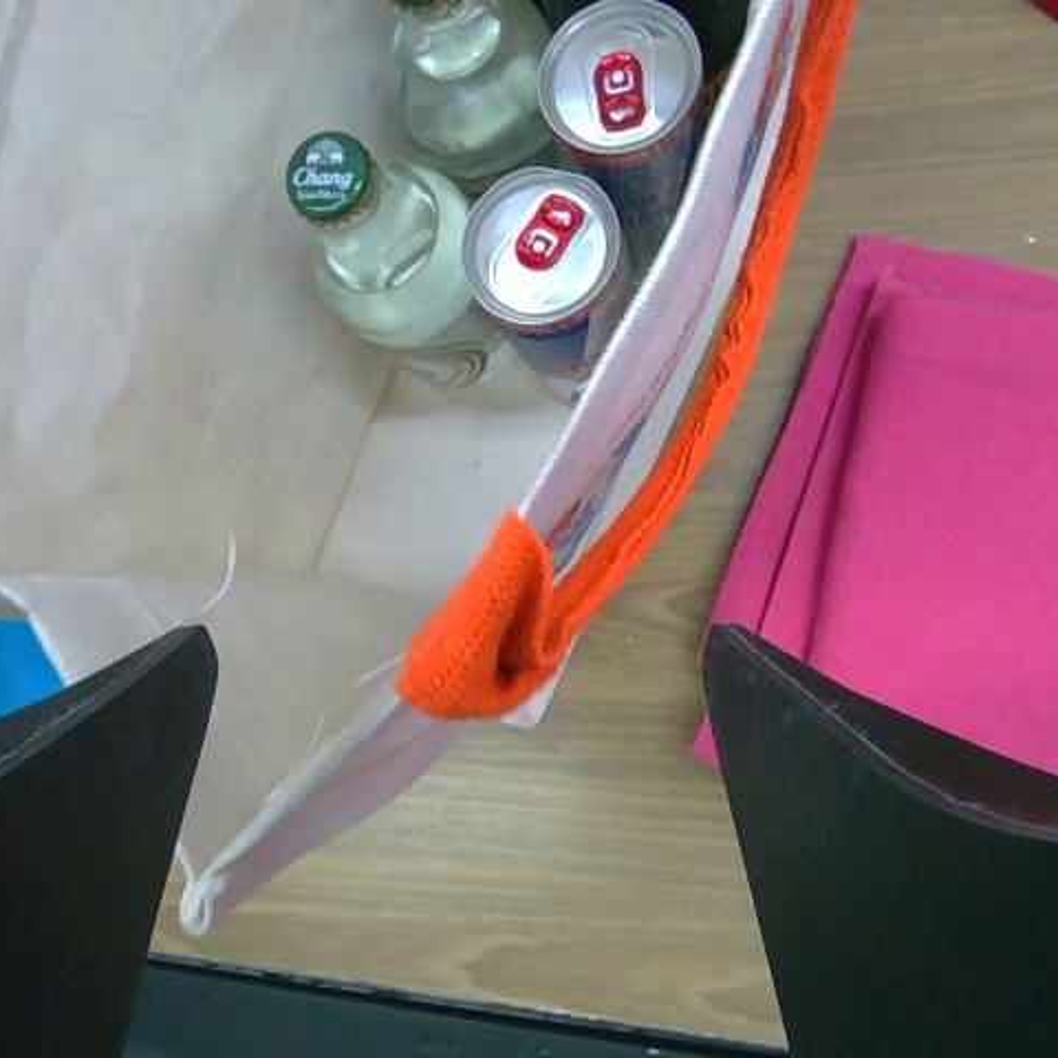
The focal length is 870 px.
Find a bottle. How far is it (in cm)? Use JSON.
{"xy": [386, 221], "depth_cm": 27.2}
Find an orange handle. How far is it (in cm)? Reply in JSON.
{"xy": [490, 649], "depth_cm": 15.3}
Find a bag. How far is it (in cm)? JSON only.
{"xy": [98, 419], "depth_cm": 26.8}
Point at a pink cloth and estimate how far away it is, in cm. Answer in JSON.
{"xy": [843, 512], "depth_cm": 33.7}
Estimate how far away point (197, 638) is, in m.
0.14
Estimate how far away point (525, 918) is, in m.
0.40
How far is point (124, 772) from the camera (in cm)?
11.3
